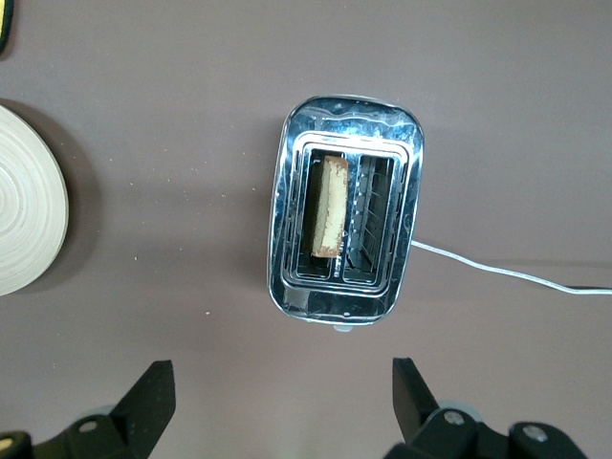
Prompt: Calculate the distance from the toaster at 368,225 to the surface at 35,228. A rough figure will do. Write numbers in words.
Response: five hundred millimetres

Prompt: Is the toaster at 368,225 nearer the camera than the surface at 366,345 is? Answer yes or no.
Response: yes

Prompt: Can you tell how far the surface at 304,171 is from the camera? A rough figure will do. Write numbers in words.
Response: three hundred eighty-five millimetres

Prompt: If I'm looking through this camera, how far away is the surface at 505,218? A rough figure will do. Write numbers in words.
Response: five hundred seventy-six millimetres

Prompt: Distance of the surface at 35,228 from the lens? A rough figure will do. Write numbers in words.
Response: five hundred fifty-eight millimetres

